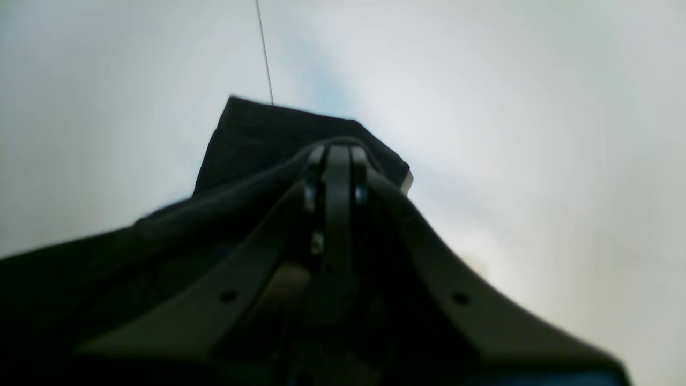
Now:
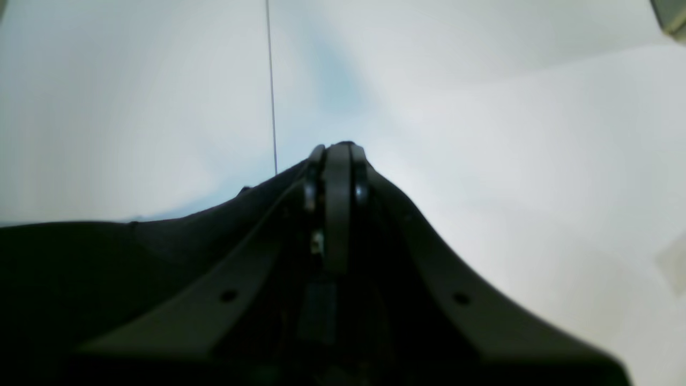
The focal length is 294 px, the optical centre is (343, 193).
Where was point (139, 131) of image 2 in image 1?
[134, 54]
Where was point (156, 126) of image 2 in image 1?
[150, 47]
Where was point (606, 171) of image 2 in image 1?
[591, 25]
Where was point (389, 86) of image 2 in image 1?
out of view
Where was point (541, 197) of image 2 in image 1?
[528, 59]
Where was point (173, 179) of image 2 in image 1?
[172, 94]
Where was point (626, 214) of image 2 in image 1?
[612, 64]
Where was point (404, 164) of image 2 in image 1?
[393, 46]
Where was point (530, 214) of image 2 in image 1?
[518, 76]
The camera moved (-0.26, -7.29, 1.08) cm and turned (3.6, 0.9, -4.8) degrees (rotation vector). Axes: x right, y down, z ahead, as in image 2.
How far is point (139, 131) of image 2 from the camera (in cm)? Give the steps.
In image 1: (134, 54)
Lens distortion: small
Without the rotation = (134, 54) rotated by (-3.6, -0.9, 4.8) degrees = (145, 58)
Disparity in y = 58 - 131 = -73 px
Pixels from centre = 58 - 193 = -135 px
Depth = (focal length × move down - pixels from centre × move ahead) / disparity = (294 × (-7.29) - (-135) × 1.08) / (-73) = (-2143.26 - (-145.8)) / (-73) = -1997.46 / (-73) = 27.4 cm
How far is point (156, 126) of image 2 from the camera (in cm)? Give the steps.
In image 1: (150, 47)
Lens distortion: small
Without the rotation = (150, 47) rotated by (-3.6, -0.9, 4.8) degrees = (161, 53)
Disparity in y = 53 - 126 = -73 px
Pixels from centre = 53 - 193 = -140 px
Depth = (focal length × move down - pixels from centre × move ahead) / disparity = (294 × (-7.29) - (-140) × 1.08) / (-73) = (-2143.26 - (-151.2)) / (-73) = -1992.06 / (-73) = 27.3 cm
